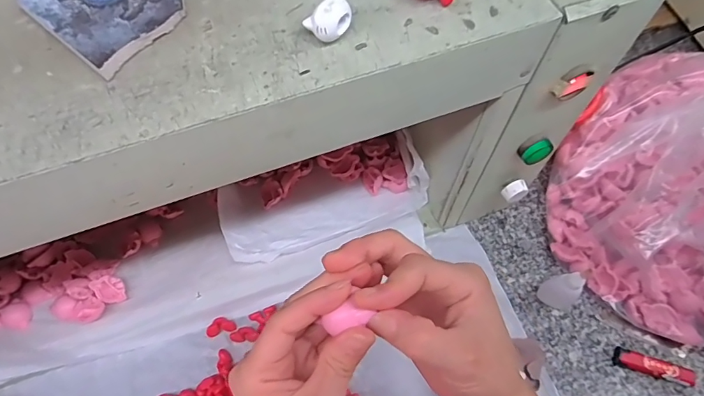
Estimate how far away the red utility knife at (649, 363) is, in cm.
45.9
